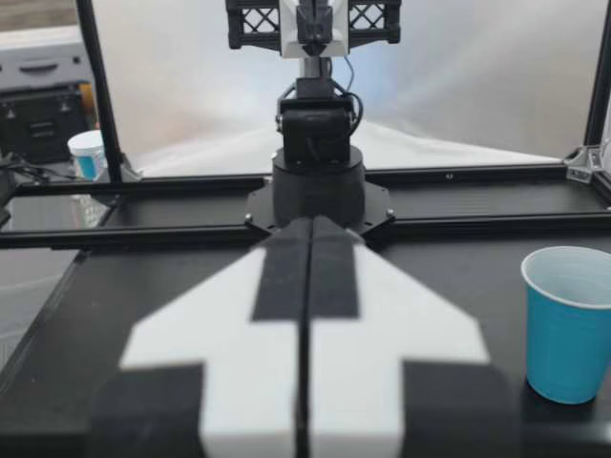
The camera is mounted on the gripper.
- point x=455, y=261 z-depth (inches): 30.0
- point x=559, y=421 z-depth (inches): 20.4
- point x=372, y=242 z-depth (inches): 31.9
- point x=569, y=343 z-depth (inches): 19.9
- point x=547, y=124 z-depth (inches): 39.3
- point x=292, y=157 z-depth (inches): 30.3
